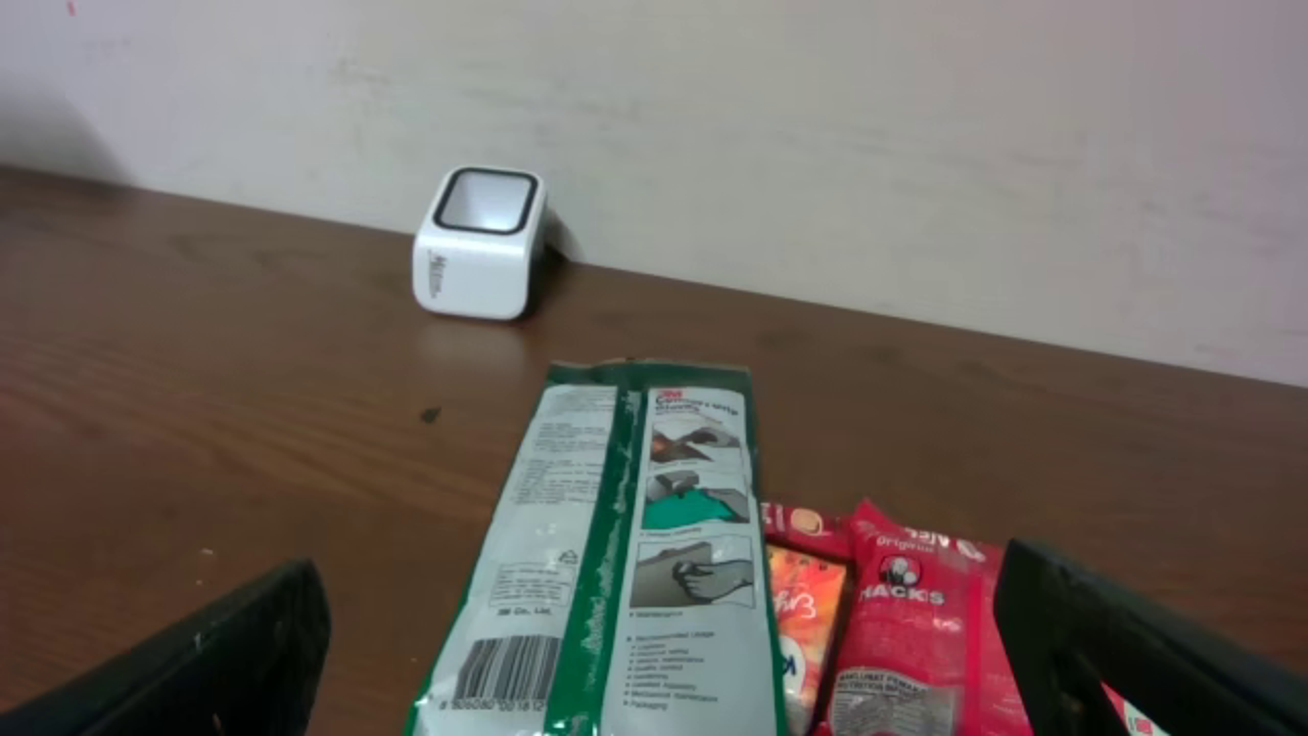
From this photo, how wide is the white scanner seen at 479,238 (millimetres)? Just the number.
93
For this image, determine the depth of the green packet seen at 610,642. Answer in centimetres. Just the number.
25.4
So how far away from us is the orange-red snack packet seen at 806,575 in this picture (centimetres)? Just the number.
28.7
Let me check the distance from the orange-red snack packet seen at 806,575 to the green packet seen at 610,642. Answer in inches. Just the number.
3.6
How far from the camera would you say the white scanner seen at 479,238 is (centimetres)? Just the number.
49.7
